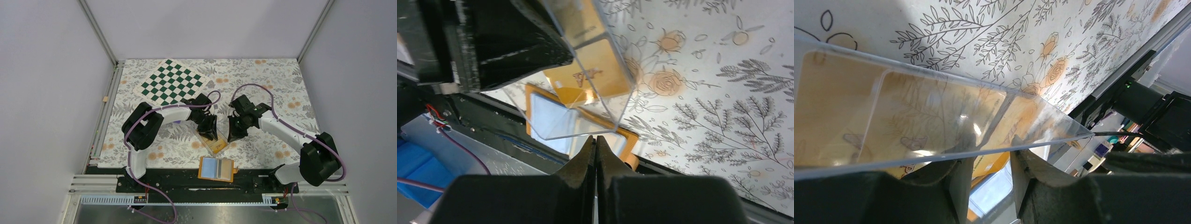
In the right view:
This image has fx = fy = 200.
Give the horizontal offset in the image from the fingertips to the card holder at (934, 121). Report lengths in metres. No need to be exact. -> left by 0.03
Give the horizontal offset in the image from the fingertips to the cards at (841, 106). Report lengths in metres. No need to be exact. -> left by 0.06
